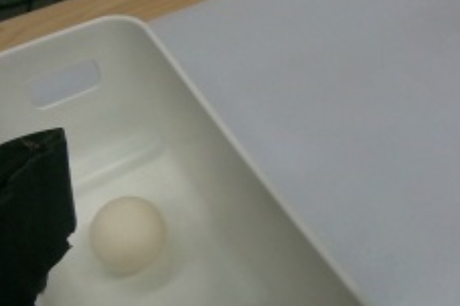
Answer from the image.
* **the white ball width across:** 1.5 inches
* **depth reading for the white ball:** 9.1 inches
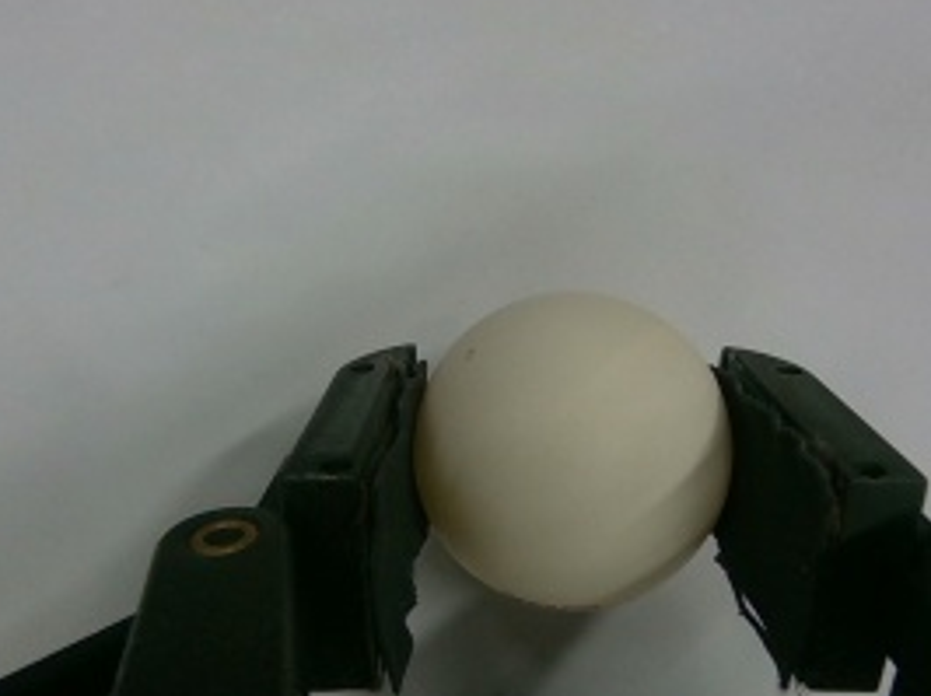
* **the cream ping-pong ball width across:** 1.3 inches
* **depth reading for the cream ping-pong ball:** 2.8 inches
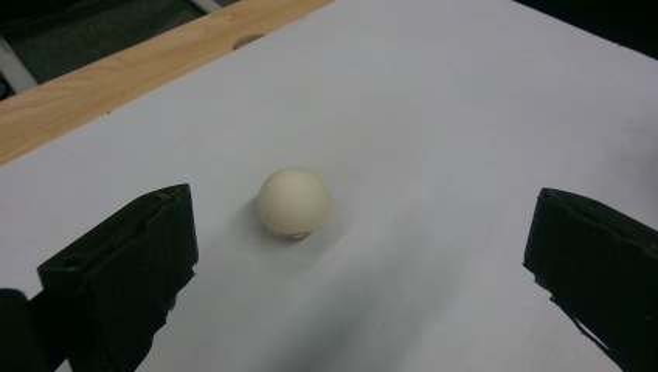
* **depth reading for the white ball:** 6.9 inches
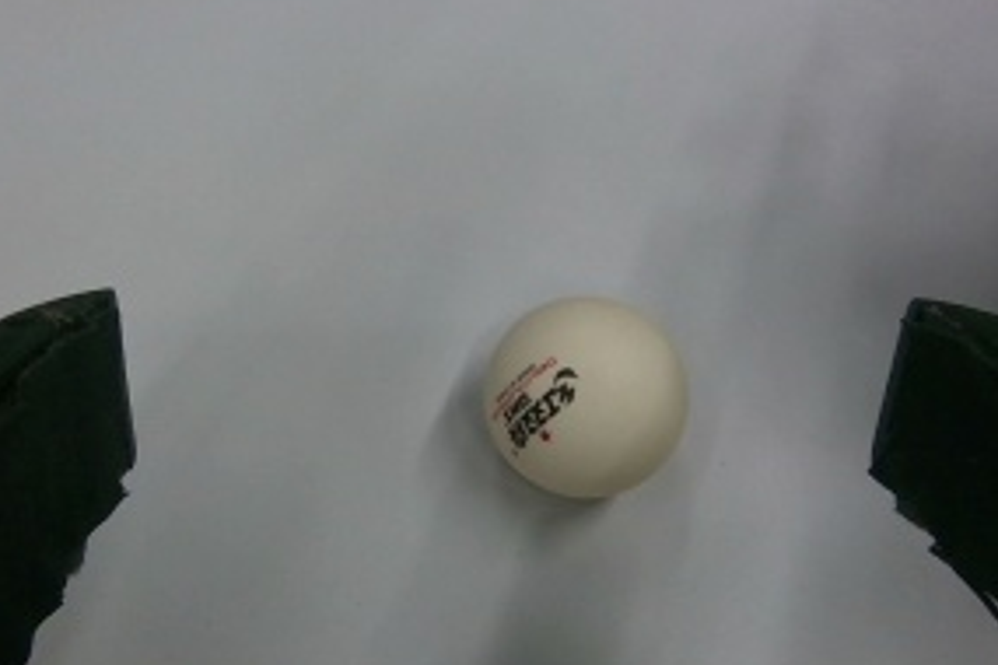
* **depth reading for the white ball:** 5.3 inches
